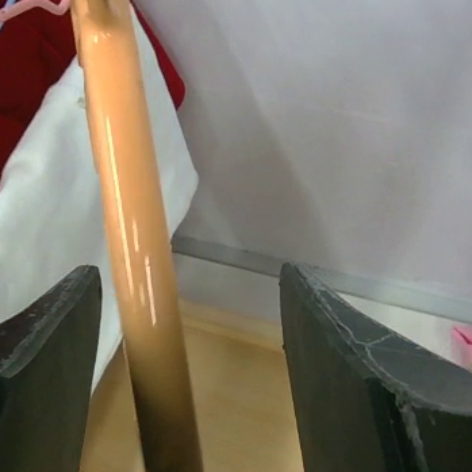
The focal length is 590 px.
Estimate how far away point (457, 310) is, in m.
0.592
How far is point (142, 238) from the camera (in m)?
0.108
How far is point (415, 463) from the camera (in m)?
0.058
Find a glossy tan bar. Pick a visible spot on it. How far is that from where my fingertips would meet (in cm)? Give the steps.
Where the fingertips would meet: pixel (188, 274), depth: about 15.0 cm
Glossy tan bar: pixel (116, 126), depth: about 10.6 cm
Forward = object depth - fingertip depth = 10.6 - 15.0 = -4.4 cm
Right of the fingertips: about -1.2 cm
Down from the fingertips: about -3.2 cm
Distance = sqrt(forward^2 + right^2 + down^2) = sqrt((-4.4)^2 + (-1.2)^2 + (-3.2)^2) = 5.6 cm
